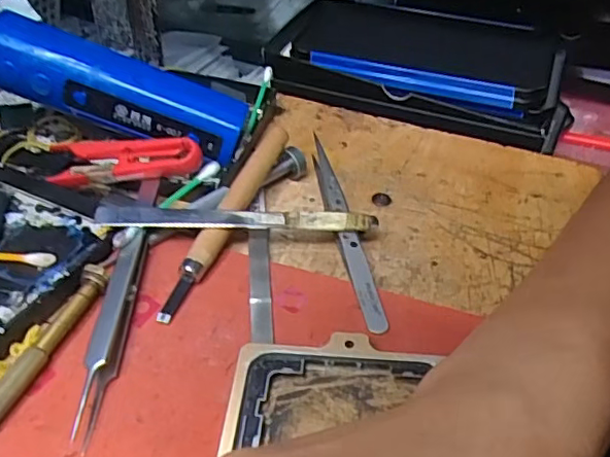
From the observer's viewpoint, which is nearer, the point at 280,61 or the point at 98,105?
the point at 98,105

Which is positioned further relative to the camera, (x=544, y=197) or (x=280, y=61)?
(x=280, y=61)

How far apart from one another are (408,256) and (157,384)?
13.1 centimetres

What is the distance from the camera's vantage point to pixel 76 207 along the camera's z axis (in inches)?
11.95

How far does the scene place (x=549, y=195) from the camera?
0.34 metres

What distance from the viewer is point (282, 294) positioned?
269 mm

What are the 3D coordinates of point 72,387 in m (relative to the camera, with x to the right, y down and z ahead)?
(-0.087, 0.059, 0.233)

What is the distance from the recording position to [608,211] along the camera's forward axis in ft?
0.78

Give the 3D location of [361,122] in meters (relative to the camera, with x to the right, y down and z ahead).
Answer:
(0.036, -0.067, 0.381)

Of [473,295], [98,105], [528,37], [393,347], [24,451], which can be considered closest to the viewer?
[24,451]

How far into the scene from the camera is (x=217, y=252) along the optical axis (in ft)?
0.91

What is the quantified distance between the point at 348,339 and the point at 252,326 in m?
0.04

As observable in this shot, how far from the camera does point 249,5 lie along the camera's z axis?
65.9 centimetres

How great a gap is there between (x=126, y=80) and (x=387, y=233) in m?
0.15

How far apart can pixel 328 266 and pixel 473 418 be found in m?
0.14

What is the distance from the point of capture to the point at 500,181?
1.126 feet

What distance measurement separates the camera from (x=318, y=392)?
23.0 centimetres

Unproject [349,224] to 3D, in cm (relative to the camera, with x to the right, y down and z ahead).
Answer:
(2.2, -0.2, 28.9)

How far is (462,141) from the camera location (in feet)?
1.22

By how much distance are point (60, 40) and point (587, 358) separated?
277 millimetres

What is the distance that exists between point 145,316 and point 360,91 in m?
0.22

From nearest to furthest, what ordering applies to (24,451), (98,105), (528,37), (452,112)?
(24,451) → (98,105) → (452,112) → (528,37)
